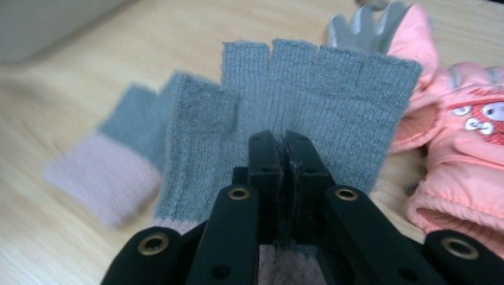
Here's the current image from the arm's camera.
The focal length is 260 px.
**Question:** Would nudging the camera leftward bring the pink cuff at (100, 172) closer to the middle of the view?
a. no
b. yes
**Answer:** b

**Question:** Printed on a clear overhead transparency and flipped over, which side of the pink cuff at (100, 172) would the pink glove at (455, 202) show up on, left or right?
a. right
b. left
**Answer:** b

